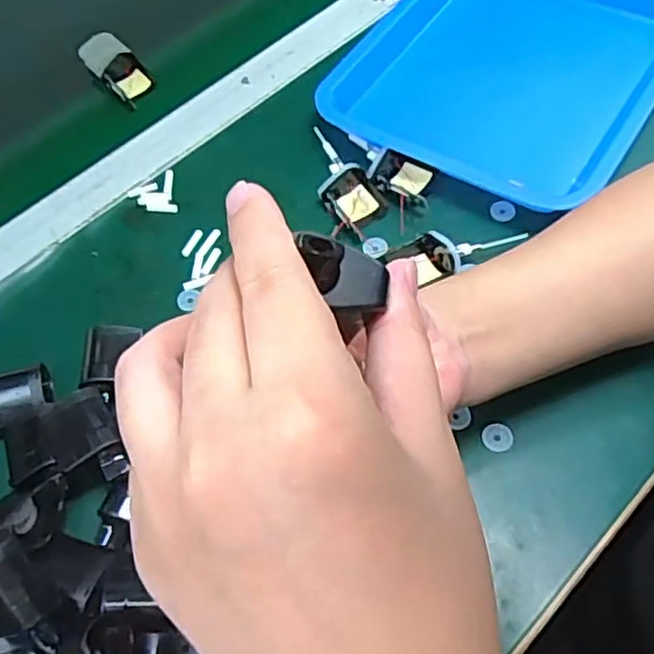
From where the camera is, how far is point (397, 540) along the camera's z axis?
149mm

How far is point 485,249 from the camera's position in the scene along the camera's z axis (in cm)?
46.0

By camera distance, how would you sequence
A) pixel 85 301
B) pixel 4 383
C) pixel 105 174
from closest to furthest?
pixel 4 383 < pixel 85 301 < pixel 105 174

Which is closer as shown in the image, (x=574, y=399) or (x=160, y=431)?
(x=160, y=431)

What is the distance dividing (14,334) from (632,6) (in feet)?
1.846

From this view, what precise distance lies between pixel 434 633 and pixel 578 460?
10.58 inches

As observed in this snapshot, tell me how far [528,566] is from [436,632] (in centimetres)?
22.5

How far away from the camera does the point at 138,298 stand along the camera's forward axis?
0.458 m

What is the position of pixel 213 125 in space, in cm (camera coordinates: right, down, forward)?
(-9.4, -16.6, 54.7)

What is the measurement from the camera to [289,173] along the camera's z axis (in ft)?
1.682

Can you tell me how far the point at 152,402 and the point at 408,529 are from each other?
0.073m

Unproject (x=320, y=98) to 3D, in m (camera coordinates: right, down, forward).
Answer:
(-0.006, -0.177, 0.519)

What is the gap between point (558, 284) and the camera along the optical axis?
348 mm

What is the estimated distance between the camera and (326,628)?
0.479ft

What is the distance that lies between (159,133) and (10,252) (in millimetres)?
152

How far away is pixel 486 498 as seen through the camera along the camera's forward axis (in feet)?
1.238

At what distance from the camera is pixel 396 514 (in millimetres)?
149

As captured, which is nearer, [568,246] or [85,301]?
[568,246]

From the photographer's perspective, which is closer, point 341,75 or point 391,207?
point 391,207

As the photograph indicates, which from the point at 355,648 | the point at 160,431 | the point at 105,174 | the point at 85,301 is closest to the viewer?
the point at 355,648

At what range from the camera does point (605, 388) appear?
16.20 inches

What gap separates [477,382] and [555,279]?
0.225ft

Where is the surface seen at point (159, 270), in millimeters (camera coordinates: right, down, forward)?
(-121, -41, 474)
